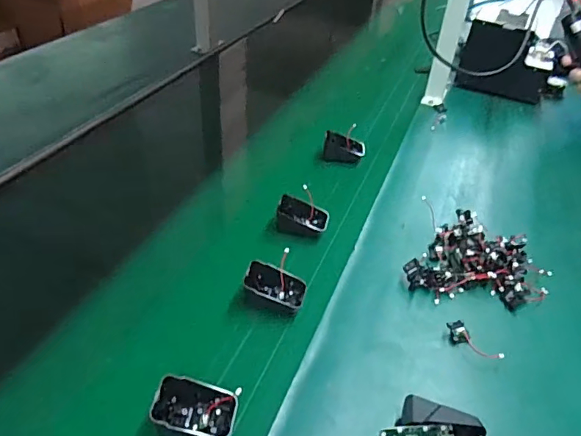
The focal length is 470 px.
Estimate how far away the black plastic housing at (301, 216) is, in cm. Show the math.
Opposite edges: (276, 211), (327, 223)
Actual span ≈ 7.1 cm
Span in the image = √((327 - 276)² + (223 - 211)²) = 52 px
Depth = focal length · actual span / span in the image = 470 · 7.1 / 52 = 64.2 cm
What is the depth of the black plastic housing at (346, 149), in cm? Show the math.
Opposite edges: (322, 148), (365, 148)
Actual span ≈ 7.2 cm
Span in the image = 365 - 322 = 43 px
Depth = focal length · actual span / span in the image = 470 · 7.2 / 43 = 78.7 cm
